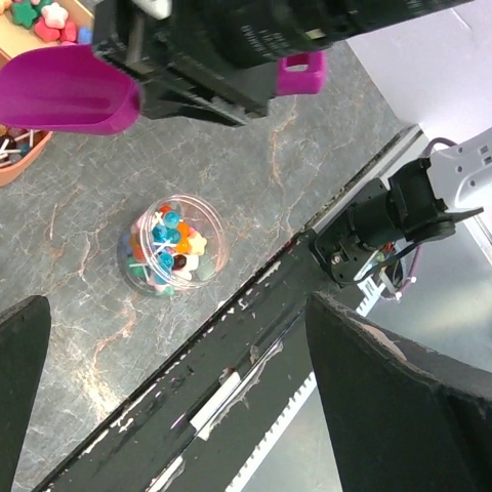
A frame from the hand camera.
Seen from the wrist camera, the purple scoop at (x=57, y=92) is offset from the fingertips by 8 cm to the left.
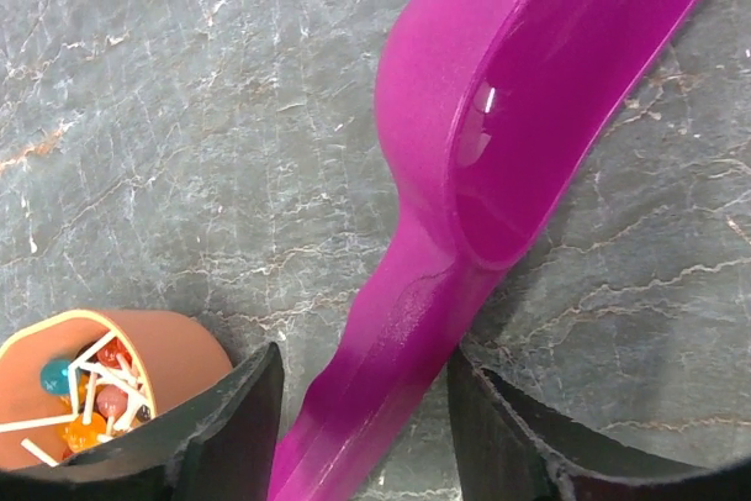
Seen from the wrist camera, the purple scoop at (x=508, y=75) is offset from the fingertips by 3 cm to the right.
